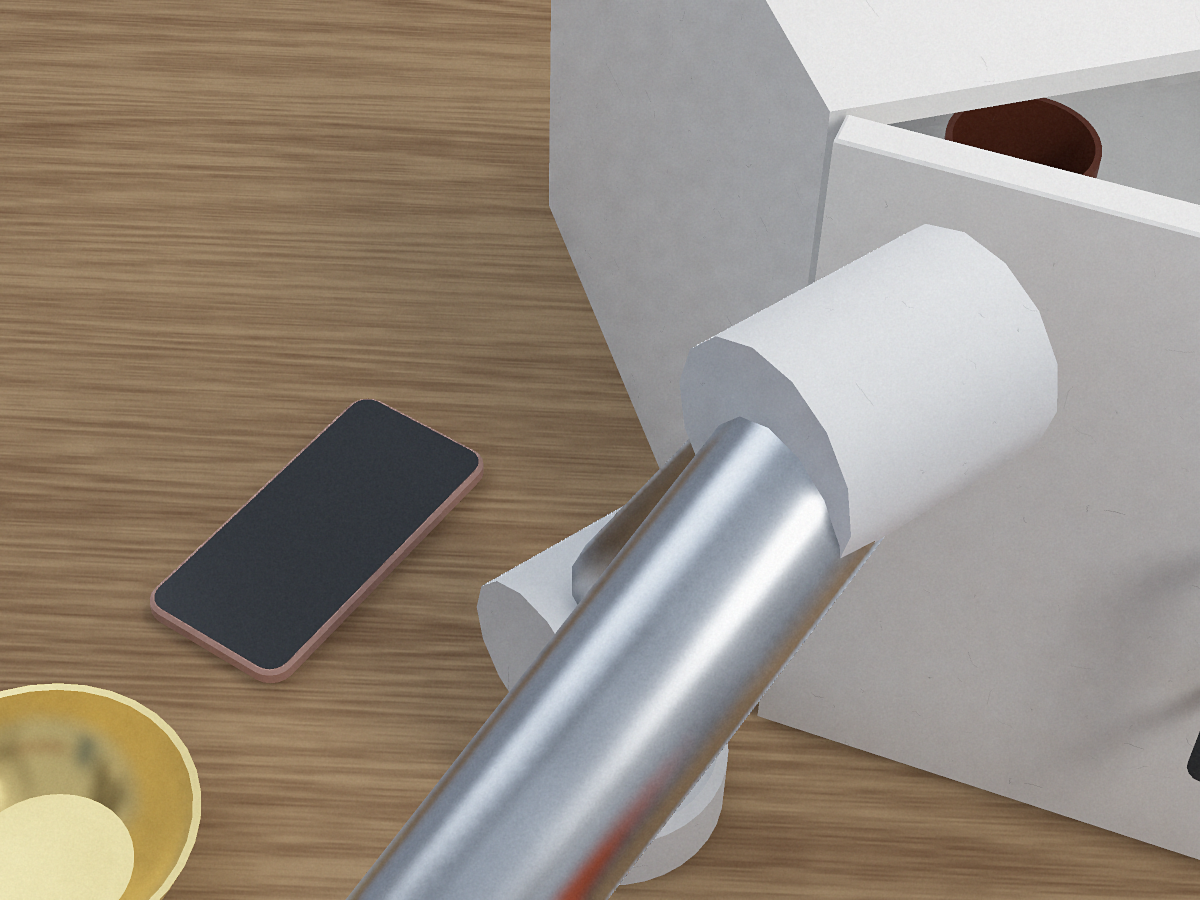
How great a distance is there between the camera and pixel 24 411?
3.209ft

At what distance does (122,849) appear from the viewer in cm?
82.1

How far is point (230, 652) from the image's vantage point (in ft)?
2.888

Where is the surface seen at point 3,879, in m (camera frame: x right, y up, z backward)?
(-0.220, -0.158, -0.811)

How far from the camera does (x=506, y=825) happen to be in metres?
0.530

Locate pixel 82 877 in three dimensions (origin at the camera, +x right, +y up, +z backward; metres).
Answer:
(-0.191, -0.158, -0.813)

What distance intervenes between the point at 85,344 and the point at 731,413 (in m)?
0.519

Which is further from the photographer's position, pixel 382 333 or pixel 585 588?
pixel 382 333

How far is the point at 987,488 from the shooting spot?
73.6 centimetres

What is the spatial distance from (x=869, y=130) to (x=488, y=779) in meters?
0.242

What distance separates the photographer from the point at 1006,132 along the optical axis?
100.7 centimetres

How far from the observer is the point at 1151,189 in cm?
108.8

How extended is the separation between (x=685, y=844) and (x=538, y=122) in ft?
1.465

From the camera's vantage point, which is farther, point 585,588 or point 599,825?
point 585,588

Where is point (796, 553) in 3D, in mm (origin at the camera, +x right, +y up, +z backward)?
(49, -26, -547)

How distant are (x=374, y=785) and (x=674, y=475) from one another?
0.852 ft

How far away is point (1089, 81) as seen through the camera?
2.262 feet

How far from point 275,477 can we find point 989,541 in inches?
13.12

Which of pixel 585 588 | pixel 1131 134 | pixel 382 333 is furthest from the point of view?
pixel 1131 134

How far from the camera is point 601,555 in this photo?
27.89 inches

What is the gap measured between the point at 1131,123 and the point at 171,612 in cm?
55.3

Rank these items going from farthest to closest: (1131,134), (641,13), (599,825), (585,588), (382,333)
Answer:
1. (1131,134)
2. (382,333)
3. (641,13)
4. (585,588)
5. (599,825)

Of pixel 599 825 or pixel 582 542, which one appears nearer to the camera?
pixel 599 825
